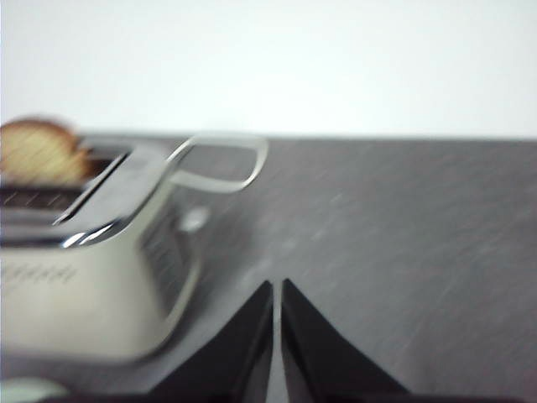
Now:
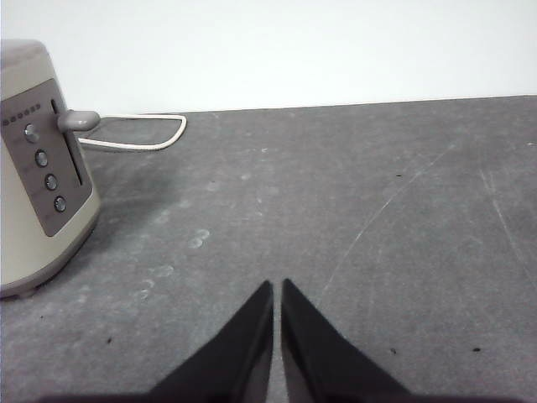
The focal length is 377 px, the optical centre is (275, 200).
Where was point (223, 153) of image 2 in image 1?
[298, 199]
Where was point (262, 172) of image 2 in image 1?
[334, 230]
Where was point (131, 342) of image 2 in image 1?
out of view
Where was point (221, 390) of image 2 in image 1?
on the gripper
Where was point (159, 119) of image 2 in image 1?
[237, 149]
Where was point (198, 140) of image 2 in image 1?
[274, 179]
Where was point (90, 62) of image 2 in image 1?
[177, 92]
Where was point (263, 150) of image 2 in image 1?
[335, 199]
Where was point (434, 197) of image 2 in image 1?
[502, 285]
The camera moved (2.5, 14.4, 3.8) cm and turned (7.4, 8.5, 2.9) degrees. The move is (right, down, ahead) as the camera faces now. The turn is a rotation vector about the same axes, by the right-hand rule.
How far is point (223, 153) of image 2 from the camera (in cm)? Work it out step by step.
In image 1: (298, 199)
Lens distortion: small
Without the rotation = (298, 199) rotated by (-7.4, -8.5, -2.9) degrees = (243, 248)
Parallax in y = 248 - 153 = 95 px
Pixels from centre = 248 - 200 = 48 px
Depth = (focal length * move down - pixels from centre * move ahead) / parallax = (377 * 14.4 - 48 * 3.8) / 95 = (5428.8 - 182.4) / 95 = 5246.4 / 95 = 55.2 cm
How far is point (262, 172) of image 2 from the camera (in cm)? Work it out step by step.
In image 1: (334, 230)
Lens distortion: small
Without the rotation = (334, 230) rotated by (-7.4, -8.5, -2.9) degrees = (281, 278)
Parallax in y = 278 - 172 = 106 px
Pixels from centre = 278 - 200 = 78 px
Depth = (focal length * move down - pixels from centre * move ahead) / parallax = (377 * 14.4 - 78 * 3.8) / 106 = (5428.8 - 296.4) / 106 = 5132.4 / 106 = 48.4 cm
